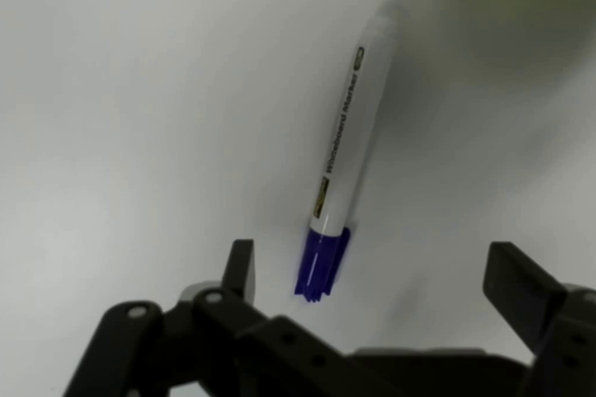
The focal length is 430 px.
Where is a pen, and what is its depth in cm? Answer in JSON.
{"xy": [353, 129], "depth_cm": 18.5}
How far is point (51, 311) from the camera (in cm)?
23.6
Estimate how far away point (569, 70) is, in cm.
18.6
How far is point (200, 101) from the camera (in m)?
0.192
